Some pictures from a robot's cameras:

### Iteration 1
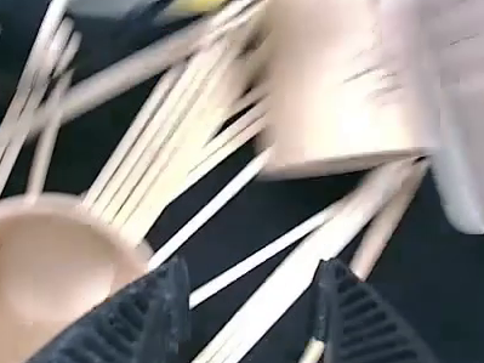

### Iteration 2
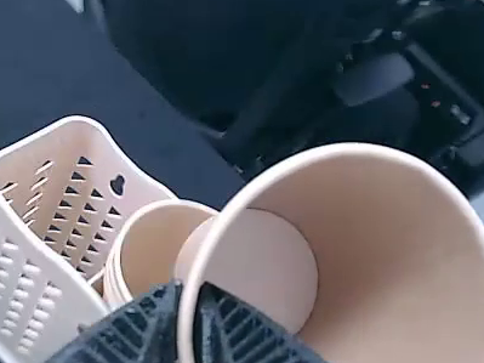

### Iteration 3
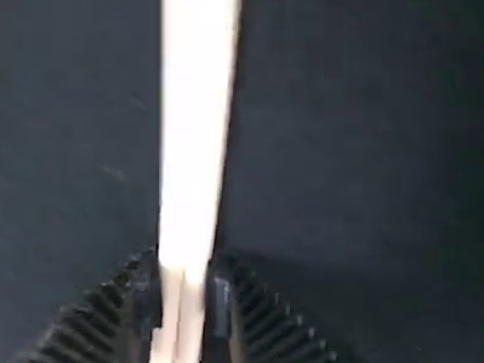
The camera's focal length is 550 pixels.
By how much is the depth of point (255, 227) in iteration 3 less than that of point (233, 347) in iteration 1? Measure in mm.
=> 157 mm
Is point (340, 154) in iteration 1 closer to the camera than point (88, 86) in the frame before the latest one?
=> Yep
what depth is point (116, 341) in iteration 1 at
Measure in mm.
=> 102 mm
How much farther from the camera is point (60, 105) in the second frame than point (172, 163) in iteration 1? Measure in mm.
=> 223 mm
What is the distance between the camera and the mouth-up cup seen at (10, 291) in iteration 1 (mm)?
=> 250 mm
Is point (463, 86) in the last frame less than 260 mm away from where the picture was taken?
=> Yep
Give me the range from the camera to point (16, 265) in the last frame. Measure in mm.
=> 118 mm
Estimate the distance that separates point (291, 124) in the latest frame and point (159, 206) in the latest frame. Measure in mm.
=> 33 mm
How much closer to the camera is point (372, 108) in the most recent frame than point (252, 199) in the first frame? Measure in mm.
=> 161 mm
